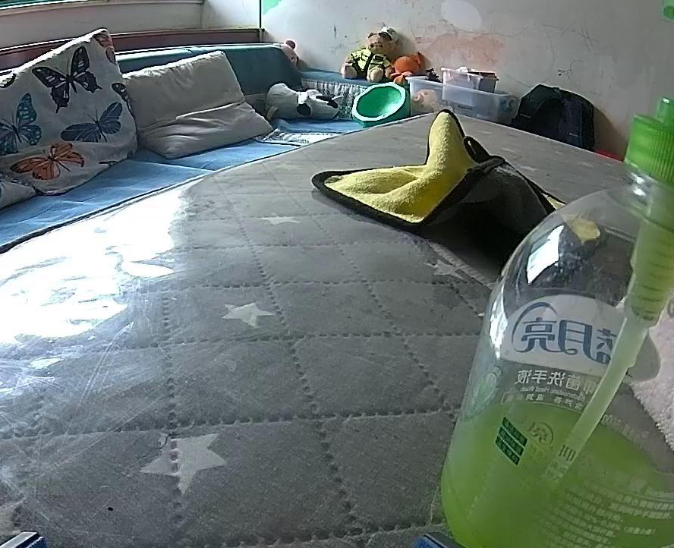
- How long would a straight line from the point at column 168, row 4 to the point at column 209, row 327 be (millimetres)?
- ~3185 millimetres
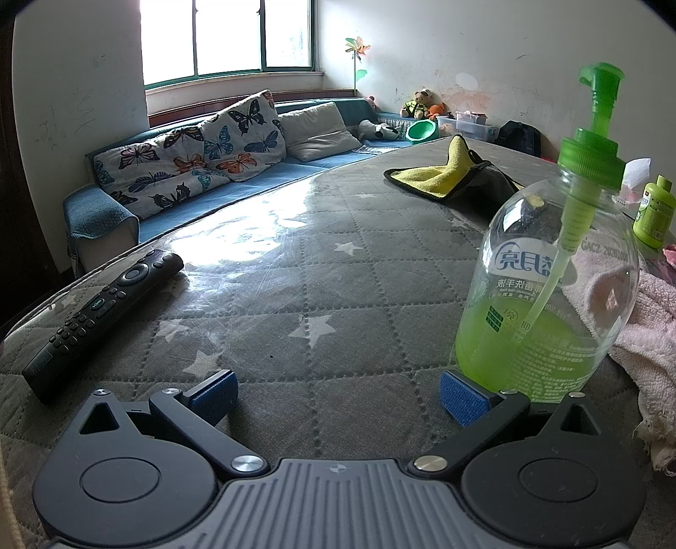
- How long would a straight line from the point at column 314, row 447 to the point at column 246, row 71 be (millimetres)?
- ~3050 millimetres
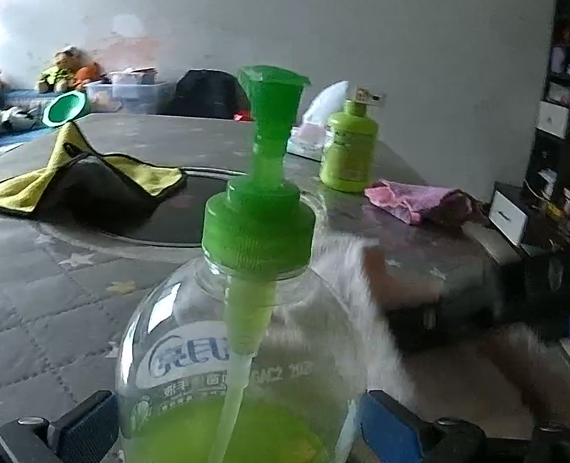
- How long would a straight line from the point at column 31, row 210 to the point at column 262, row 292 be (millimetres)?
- ~419 millimetres
